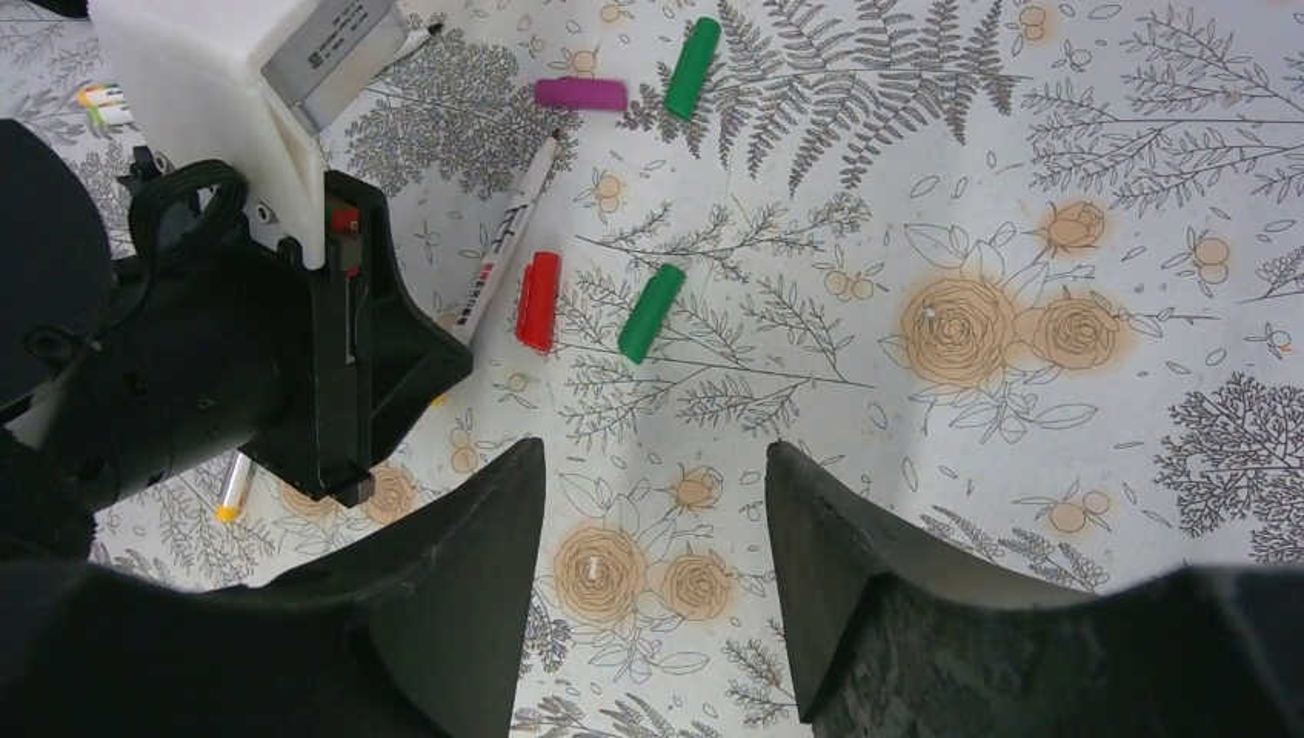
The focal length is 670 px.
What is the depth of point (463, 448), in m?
0.297
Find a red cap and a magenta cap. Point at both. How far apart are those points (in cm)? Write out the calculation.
Red cap: at (535, 314), depth ≈ 28.3 cm
Magenta cap: at (577, 93), depth ≈ 28.8 cm
Offset across the image ≈ 9.8 cm
Depth offset = 28.8 - 28.3 = 0.5 cm
Total distance = √(offset across the image² + depth offset²) = √(9.8² + 0.5²) = 9.8 cm
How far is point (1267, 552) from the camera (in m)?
0.224
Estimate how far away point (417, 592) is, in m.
0.071
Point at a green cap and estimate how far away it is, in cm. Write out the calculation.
Position in the image: (658, 295)
Edges: (627, 357), (673, 267)
Span in pixels = √((673 - 627)² + (357 - 267)²) = 101 px
True span ≈ 4.1 cm
Depth = focal length × true span / span in pixels = 670 × 4.1 / 101 = 27.2 cm
